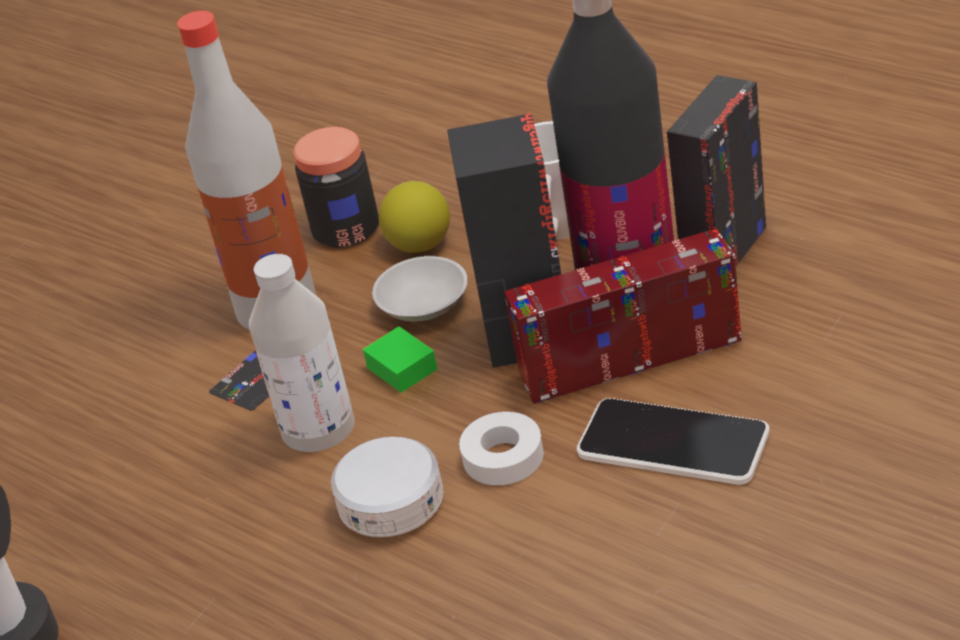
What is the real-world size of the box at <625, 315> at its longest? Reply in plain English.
The overall length of the box at <625, 315> works out to 0.19 m.
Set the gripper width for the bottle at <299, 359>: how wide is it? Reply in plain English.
For the bottle at <299, 359>, the width is 0.06 m.
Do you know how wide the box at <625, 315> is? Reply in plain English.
The breadth of the box at <625, 315> is about 0.10 m.
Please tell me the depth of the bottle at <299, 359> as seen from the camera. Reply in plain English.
The distance between the camera and the bottle at <299, 359> comes out to 1.44 m.
